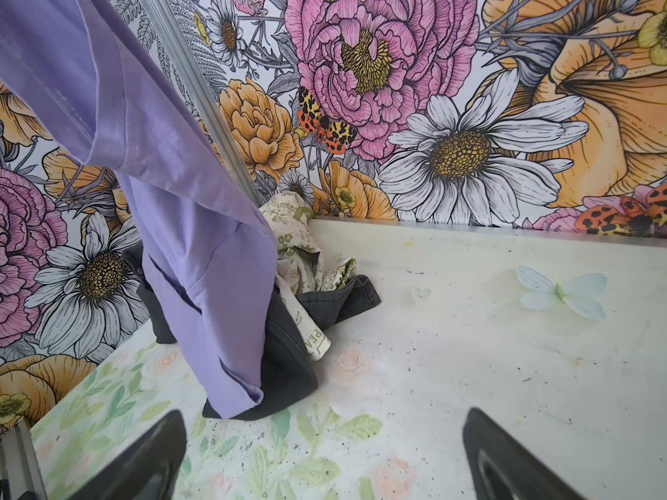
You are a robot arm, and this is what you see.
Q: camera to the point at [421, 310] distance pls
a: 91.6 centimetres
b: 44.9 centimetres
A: b: 44.9 centimetres
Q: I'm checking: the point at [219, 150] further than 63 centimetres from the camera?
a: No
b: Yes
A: b: Yes
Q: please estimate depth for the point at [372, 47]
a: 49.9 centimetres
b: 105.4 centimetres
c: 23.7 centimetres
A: a: 49.9 centimetres
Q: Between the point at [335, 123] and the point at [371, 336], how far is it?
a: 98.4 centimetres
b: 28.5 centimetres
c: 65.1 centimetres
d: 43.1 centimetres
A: d: 43.1 centimetres
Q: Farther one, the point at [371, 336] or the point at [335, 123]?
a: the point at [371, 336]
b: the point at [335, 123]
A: b: the point at [335, 123]
